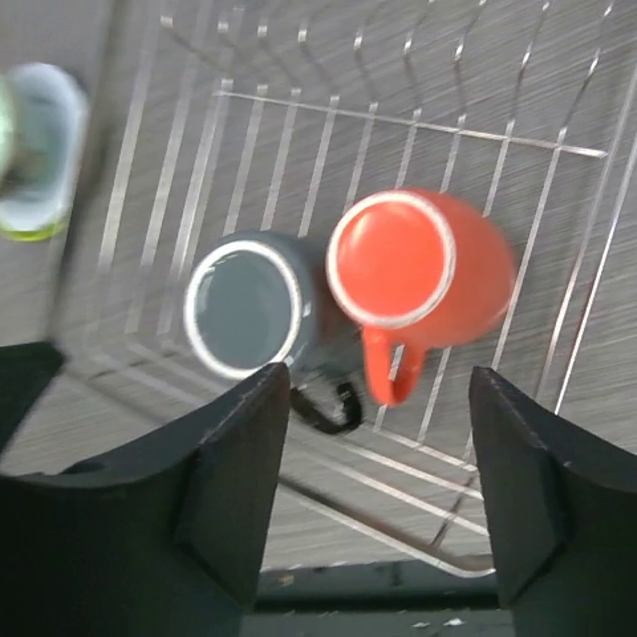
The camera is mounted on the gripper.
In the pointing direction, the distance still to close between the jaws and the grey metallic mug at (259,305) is 91 mm.
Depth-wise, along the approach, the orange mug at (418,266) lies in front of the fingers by 72 mm.
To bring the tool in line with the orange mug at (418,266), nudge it right.
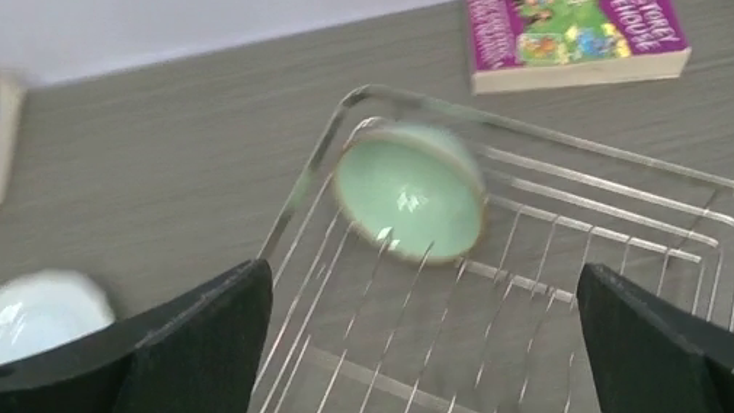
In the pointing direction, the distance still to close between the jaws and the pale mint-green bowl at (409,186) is 204 mm.
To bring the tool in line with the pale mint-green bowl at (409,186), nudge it left.
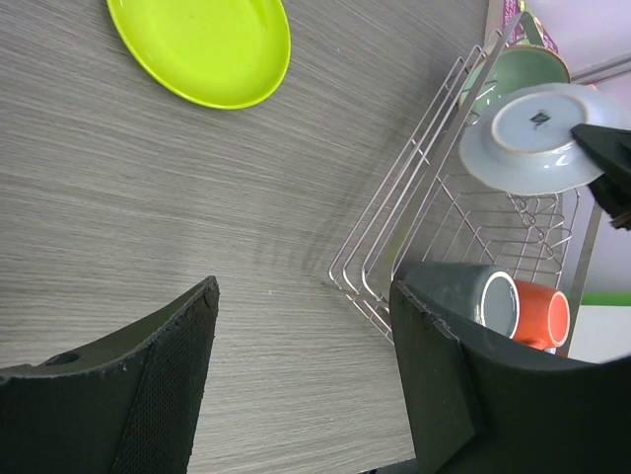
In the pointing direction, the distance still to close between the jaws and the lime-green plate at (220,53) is 245 mm.
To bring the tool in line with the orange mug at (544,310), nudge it right.
